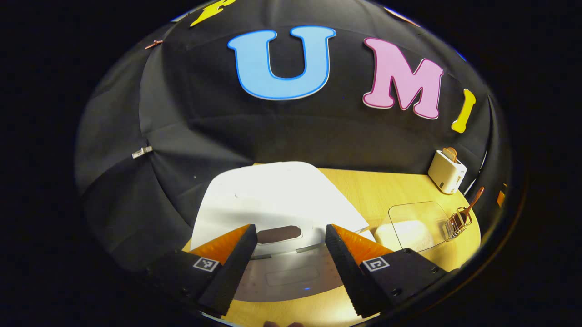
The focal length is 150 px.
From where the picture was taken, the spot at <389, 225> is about 0.304 m away.
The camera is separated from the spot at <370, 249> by 0.088 m.
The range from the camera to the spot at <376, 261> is 0.063 m.
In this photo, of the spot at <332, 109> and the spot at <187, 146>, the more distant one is the spot at <187, 146>.
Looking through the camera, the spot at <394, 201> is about 0.444 m away.
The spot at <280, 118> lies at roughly 0.472 m from the camera.
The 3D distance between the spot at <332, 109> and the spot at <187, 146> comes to 0.637 m.
